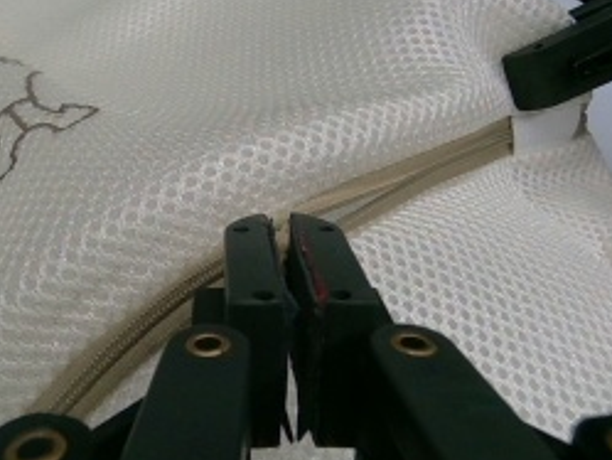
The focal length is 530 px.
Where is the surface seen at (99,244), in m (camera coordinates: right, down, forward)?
(-0.043, 0.003, 0.106)

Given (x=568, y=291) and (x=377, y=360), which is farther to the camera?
(x=568, y=291)

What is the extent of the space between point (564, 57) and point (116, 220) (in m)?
0.164

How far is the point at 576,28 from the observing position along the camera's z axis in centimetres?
19.7

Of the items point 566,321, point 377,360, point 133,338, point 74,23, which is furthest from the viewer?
point 74,23

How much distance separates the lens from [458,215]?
0.188m

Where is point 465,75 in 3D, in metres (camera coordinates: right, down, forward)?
(0.052, -0.052, 0.188)

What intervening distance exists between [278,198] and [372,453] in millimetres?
77

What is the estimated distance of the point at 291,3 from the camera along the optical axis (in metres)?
0.214

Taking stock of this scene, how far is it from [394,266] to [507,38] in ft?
0.323

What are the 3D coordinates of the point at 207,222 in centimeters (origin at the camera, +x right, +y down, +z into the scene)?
(-2.3, -0.2, 12.0)

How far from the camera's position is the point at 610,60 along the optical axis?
0.195 metres

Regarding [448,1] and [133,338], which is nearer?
[133,338]

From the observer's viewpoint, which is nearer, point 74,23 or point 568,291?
point 568,291

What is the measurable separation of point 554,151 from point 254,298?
0.177 metres

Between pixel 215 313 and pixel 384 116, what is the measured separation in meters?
0.102

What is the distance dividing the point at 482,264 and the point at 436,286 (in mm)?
22

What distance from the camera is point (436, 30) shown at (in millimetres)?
189

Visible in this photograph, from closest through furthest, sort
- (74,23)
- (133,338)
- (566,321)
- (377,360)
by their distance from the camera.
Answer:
(377,360), (133,338), (566,321), (74,23)

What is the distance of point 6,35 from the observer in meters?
0.229

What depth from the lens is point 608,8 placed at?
0.656 feet

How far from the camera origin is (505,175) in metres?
0.209

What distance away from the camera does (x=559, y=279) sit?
0.625 feet
